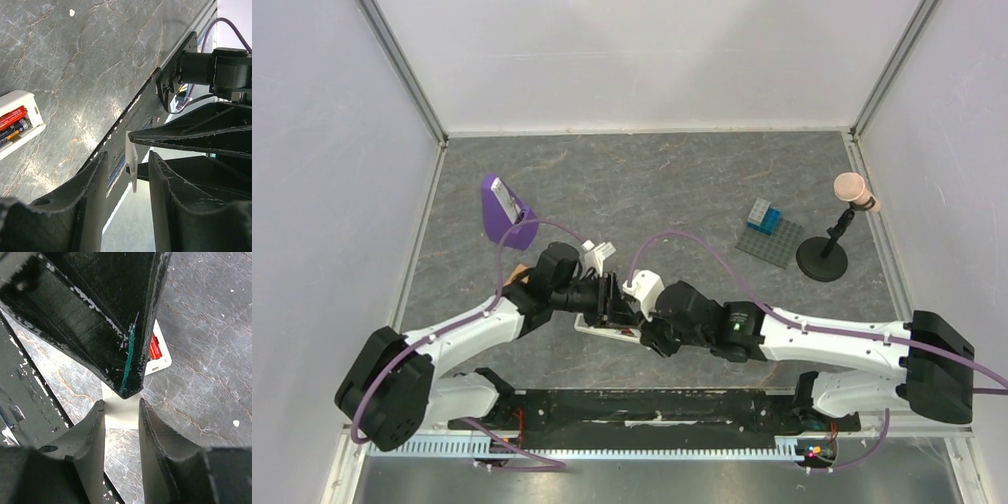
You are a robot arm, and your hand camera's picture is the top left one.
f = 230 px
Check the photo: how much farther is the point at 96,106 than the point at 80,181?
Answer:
About 186mm.
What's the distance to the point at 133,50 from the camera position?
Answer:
About 323mm.
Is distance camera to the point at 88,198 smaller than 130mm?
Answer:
Yes.
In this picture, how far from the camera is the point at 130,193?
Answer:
About 400mm.
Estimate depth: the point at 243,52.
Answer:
About 373mm.
